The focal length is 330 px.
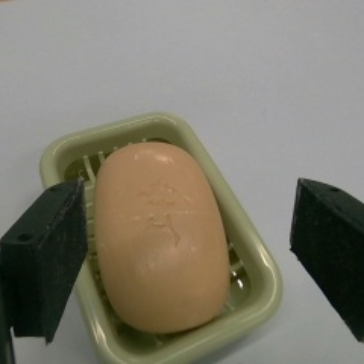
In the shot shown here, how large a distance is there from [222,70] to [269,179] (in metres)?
0.105

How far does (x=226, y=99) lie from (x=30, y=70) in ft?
0.491

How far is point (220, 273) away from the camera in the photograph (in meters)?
0.134

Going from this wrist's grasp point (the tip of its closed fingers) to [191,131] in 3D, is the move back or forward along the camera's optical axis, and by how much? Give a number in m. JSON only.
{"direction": "forward", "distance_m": 0.073}

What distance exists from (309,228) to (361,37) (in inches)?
11.72

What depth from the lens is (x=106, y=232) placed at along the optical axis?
0.133 m

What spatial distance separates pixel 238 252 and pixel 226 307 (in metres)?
0.027

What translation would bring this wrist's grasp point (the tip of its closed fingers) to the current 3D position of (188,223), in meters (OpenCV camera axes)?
(0.002, 0.009, 0.021)

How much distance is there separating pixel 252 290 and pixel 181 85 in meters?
0.161

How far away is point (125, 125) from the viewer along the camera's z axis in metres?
0.182

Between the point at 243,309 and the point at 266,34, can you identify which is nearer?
the point at 243,309

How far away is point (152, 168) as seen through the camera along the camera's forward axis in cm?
14.8

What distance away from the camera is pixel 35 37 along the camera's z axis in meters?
0.262

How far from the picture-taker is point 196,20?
0.987ft

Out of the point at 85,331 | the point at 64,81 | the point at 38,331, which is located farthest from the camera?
the point at 64,81

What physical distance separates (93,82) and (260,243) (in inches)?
6.66

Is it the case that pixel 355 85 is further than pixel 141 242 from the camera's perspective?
Yes

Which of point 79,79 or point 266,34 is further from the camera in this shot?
point 266,34

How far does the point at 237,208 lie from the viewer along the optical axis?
16.3 cm

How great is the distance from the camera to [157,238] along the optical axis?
129 mm

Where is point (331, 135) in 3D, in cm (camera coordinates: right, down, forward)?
(10.5, -3.3, 24.3)

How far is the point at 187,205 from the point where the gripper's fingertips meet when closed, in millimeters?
26

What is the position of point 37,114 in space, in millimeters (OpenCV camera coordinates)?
(-100, -46, 218)

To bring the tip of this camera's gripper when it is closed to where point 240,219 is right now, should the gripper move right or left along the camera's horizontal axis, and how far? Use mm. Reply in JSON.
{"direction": "right", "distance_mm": 28}

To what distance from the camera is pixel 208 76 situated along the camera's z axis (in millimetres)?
261

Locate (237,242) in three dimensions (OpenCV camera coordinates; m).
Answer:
(0.026, 0.029, 0.160)

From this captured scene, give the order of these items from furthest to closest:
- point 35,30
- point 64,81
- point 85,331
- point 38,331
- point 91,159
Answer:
point 35,30, point 64,81, point 91,159, point 85,331, point 38,331
